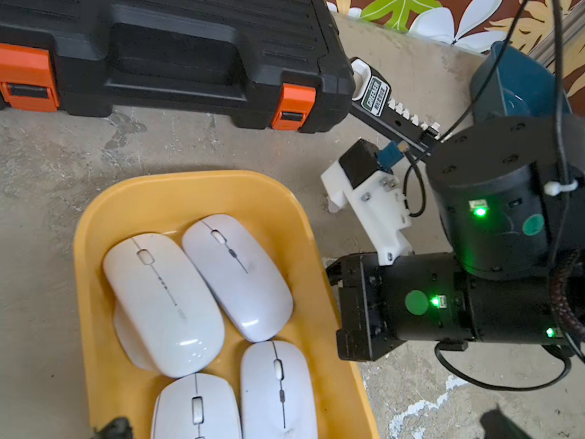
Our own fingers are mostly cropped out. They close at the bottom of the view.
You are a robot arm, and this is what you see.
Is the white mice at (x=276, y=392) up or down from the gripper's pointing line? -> down
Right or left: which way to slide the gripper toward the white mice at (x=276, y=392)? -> left
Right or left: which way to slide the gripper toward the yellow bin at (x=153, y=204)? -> left
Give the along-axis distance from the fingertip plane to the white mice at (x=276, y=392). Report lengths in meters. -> 0.111 meters
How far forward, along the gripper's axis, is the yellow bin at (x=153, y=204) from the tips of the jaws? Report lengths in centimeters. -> 19.0 centimeters
